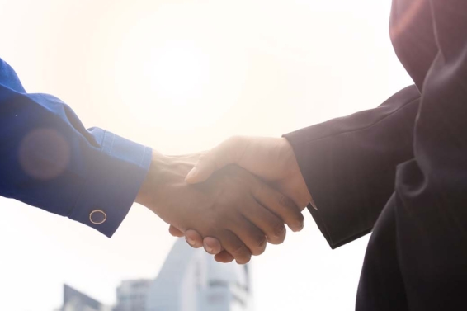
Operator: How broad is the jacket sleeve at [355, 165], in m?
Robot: 0.13 metres
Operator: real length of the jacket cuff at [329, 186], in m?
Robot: 0.14 metres
